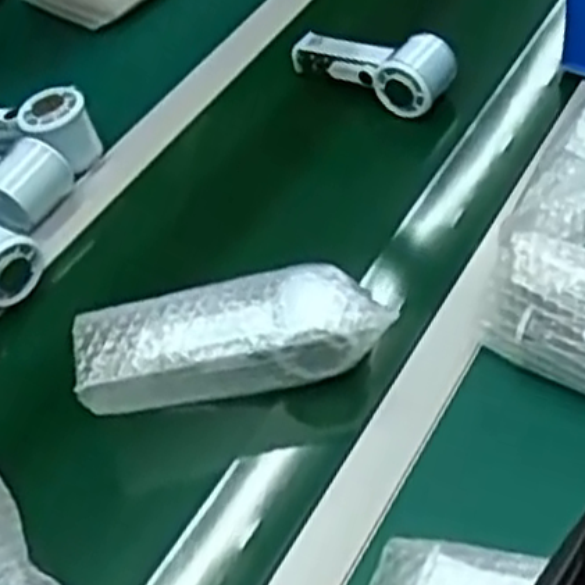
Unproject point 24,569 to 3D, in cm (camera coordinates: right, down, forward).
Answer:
(-15.0, 15.5, 59.2)

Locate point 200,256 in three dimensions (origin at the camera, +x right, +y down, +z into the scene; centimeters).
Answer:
(-10.1, -4.1, 111.0)

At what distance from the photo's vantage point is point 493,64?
2.890ft

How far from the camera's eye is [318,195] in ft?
3.330

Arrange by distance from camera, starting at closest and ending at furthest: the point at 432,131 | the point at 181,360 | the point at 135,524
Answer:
the point at 181,360
the point at 135,524
the point at 432,131

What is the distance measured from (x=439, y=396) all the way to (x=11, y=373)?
33.9 centimetres

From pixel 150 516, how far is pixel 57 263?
0.228 metres

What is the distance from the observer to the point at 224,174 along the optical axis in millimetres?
1048

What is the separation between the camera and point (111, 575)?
793mm

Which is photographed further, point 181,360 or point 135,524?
point 135,524

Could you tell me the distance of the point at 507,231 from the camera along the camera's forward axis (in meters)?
0.660

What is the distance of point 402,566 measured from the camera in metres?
0.566

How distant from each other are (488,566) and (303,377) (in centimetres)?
19.8

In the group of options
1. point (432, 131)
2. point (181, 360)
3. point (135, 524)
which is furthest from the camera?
point (432, 131)

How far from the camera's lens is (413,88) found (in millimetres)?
844

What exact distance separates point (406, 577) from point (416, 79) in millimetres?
441

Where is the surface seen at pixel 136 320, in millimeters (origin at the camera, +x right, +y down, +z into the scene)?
(-104, 18, 681)

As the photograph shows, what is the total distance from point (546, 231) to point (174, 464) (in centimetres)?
32.9

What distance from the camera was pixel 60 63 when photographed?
3.613 feet

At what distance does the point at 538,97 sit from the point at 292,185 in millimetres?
269

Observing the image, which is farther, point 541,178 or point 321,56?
point 321,56

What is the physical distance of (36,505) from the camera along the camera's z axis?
809 millimetres
